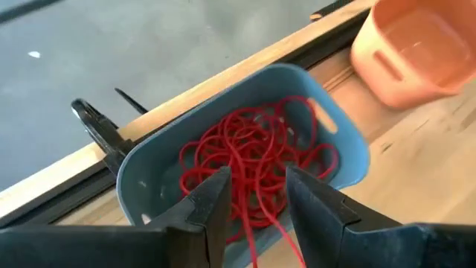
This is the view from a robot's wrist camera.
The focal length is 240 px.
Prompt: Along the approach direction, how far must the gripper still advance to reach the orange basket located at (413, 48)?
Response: 0.18m

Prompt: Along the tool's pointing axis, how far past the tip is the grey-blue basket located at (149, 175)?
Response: 0.06m

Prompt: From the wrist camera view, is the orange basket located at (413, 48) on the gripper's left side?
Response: No

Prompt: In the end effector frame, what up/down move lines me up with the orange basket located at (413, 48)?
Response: 0.06m up

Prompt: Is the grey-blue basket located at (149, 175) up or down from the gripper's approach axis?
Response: Down

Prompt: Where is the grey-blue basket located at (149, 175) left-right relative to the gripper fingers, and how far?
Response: 0.08m left

